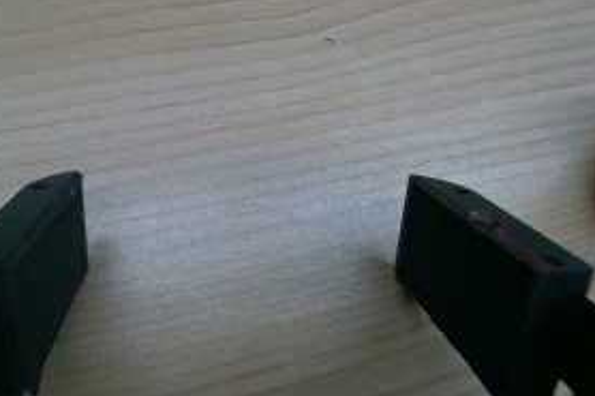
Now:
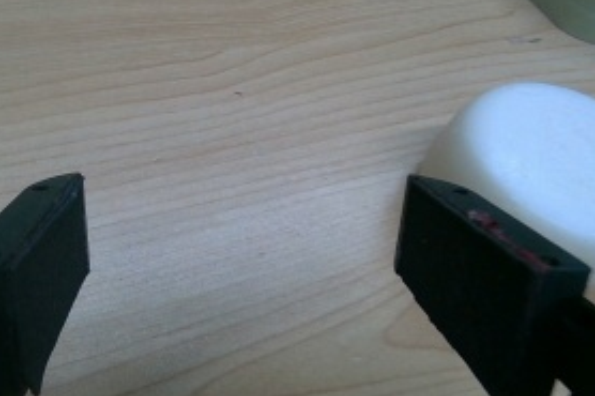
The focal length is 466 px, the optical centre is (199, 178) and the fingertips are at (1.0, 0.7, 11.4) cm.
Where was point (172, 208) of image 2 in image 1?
[235, 196]
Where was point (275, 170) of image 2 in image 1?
[381, 148]
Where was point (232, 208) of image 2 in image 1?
[320, 200]
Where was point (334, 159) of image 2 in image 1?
[468, 136]
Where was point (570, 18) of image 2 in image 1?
out of view
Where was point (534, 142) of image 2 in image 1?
out of view
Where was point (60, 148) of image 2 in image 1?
[90, 108]
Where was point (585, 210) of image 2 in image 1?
out of view
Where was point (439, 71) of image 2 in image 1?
out of view
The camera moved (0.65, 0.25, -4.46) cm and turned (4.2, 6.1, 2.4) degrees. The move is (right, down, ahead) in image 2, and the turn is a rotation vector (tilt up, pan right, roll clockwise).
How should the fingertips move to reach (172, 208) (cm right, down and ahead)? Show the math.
Same point in image 1: (235, 196)
Lens distortion: small
With the camera's turn undone = (235, 196) rotated by (-4.2, -6.1, -2.4) degrees = (187, 230)
Parallax in y = 230 - 208 = 22 px
Pixels from centre = 230 - 178 = 52 px
Depth = (focal length · move down - pixels from centre · move ahead) / parallax = (466 · 0.25 - 52 · (-4.46)) / 22 = (116.5 - (-231.92)) / 22 = 348.42 / 22 = 15.8 cm
Right of the camera = (x - centre x) · depth / focal length = (172 - 199) · 15.8 / 466 = -0.9 cm
Down from the camera = (y - centre y) · depth / focal length = (208 - 178) · 15.8 / 466 = 1.0 cm
Offset = (right, down, depth) - fingertips = (-0.9, 1.0, 15.8) - (1.0, 0.7, 11.4) = (-1.9, 0.3, 4.4) cm
Between the fingers? no
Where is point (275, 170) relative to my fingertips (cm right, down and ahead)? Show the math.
Same point in image 1: (381, 148)
Lens distortion: small
With the camera's turn undone = (381, 148) rotated by (-4.2, -6.1, -2.4) degrees = (325, 176)
Parallax in x = 325 - 275 = 50 px
Pixels from centre = 325 - 199 = 126 px
Depth = (focal length · move right - pixels from centre · move ahead) / parallax = (466 · 0.65 - 126 · (-4.46)) / 50 = (302.9 - (-561.96)) / 50 = 864.86 / 50 = 17.3 cm
Right of the camera = (x - centre x) · depth / focal length = (275 - 199) · 17.3 / 466 = 2.8 cm
Down from the camera = (y - centre y) · depth / focal length = (170 - 178) · 17.3 / 466 = -0.3 cm
Offset = (right, down, depth) - fingertips = (2.8, -0.3, 17.3) - (1.0, 0.7, 11.4) = (1.8, -1.0, 5.9) cm
Between the fingers? no
